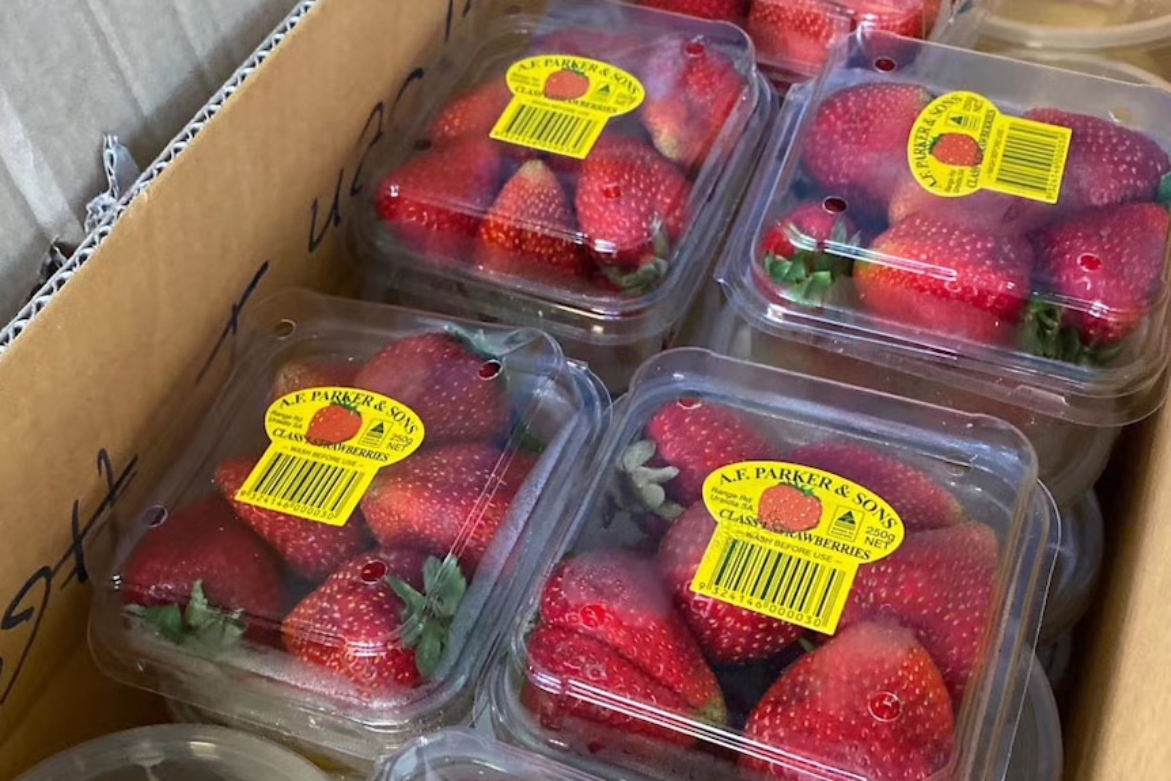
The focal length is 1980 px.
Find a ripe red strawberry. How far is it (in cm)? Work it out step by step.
Position in the image: (947, 279)
Edges: (855, 268), (1029, 288)
Size in pixels = √((1029 - 855)² + (288 - 268)²) = 175 px
Real size ≈ 4.6 cm
Distance = focal length × real size / size in pixels = 1980 × 4.6 / 175 = 52.0 cm
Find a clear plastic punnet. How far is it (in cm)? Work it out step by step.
Position in the image: (347, 523)
Edges: (155, 690), (550, 340)
Size in pixels = √((550 - 155)² + (690 - 340)²) = 528 px
Real size ≈ 13.0 cm
Distance = focal length × real size / size in pixels = 1980 × 13.0 / 528 = 48.8 cm
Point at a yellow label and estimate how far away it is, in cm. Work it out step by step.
Position in the image: (792, 539)
Edges: (708, 545), (901, 539)
Size in pixels = √((901 - 708)² + (545 - 539)²) = 193 px
Real size ≈ 4.6 cm
Distance = focal length × real size / size in pixels = 1980 × 4.6 / 193 = 47.2 cm
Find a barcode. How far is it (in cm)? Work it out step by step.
Position in the image: (779, 583)
Edges: (715, 565), (838, 599)
Size in pixels = √((838 - 715)² + (599 - 565)²) = 128 px
Real size ≈ 3.0 cm
Distance = focal length × real size / size in pixels = 1980 × 3.0 / 128 = 46.4 cm
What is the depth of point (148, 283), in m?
0.494
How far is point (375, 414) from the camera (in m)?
0.506
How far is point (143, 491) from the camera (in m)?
0.512
